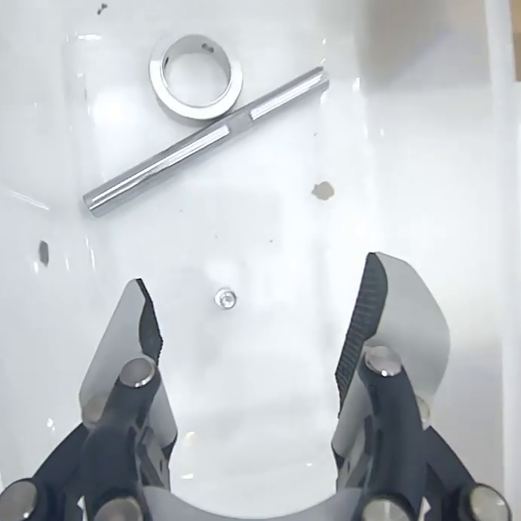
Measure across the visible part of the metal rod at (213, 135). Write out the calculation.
Physical size: about 16.2 cm
Edges: (88, 207), (325, 73)
Size in the image = sqrt((325 - 88)^2 + (207 - 73)^2) = 272 px
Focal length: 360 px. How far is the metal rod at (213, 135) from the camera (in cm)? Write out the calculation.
Distance from the camera = focal length * physical size / size in the image = 360 * 16.2 / 272 = 21.4 cm
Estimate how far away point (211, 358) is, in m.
0.221
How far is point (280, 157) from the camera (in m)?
0.221
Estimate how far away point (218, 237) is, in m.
0.217
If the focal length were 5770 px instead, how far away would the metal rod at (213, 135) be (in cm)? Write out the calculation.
Distance from the camera = focal length * physical size / size in the image = 5770 * 16.2 / 272 = 343.7 cm
